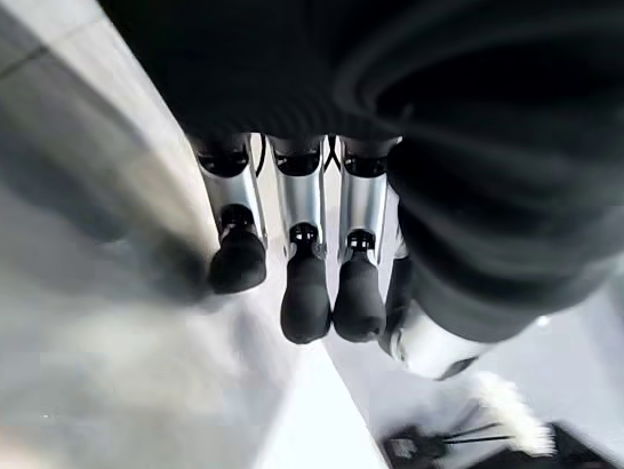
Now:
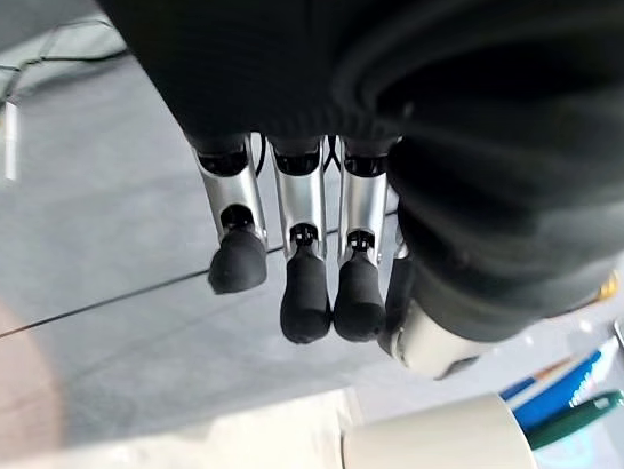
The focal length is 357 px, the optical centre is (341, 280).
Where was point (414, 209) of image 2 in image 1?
on the gripper
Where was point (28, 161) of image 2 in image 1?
out of view
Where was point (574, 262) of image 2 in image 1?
on the gripper
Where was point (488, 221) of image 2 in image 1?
on the gripper
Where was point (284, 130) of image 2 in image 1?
on the gripper
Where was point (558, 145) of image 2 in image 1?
on the gripper
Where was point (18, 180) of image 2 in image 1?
out of view
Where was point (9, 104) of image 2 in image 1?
out of view
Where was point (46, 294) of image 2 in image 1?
out of view
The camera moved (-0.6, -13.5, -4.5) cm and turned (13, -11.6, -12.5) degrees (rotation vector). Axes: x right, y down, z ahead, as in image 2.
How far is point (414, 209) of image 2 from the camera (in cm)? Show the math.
In image 1: it moves with the camera, so can't triangulate
Depth ≈ 7.6 cm
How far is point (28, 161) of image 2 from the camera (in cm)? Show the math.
In image 1: out of view, so can't triangulate
Depth ≈ 59.4 cm
